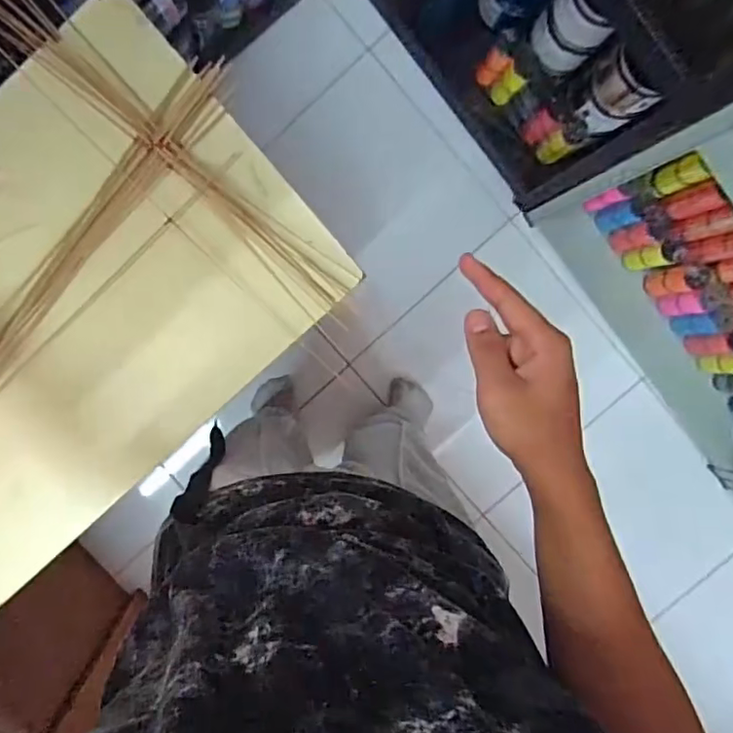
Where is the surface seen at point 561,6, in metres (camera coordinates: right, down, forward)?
(0.341, -0.655, 1.174)

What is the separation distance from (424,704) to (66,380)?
517mm

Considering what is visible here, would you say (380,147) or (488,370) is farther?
(380,147)

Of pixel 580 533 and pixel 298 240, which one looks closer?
pixel 580 533

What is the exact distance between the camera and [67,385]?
0.592 meters

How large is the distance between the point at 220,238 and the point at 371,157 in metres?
0.959

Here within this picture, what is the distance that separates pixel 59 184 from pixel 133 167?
95mm

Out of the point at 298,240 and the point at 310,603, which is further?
the point at 298,240

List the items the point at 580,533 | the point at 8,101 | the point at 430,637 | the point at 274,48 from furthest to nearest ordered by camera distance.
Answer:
the point at 274,48 → the point at 8,101 → the point at 580,533 → the point at 430,637

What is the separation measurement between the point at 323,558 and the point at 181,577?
0.114 metres

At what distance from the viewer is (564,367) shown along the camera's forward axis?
0.409m

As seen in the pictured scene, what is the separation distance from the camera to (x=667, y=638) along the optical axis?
2.042 m

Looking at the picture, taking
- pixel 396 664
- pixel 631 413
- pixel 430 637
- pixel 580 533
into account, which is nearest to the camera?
pixel 396 664

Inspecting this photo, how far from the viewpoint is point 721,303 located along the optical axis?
52.40 inches

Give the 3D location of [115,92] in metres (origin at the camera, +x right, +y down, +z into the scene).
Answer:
(-0.264, -0.282, 0.575)

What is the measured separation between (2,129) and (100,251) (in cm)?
15.7

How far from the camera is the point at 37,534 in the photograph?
58.8cm

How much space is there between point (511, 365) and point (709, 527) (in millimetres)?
1590

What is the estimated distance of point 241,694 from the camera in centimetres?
25.3

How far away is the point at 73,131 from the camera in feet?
1.871

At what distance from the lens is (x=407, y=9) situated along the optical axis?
1.341 metres

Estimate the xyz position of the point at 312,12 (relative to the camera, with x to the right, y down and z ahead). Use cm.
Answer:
(-13.6, -79.5, 134.6)

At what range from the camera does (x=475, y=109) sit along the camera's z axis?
1.379 meters
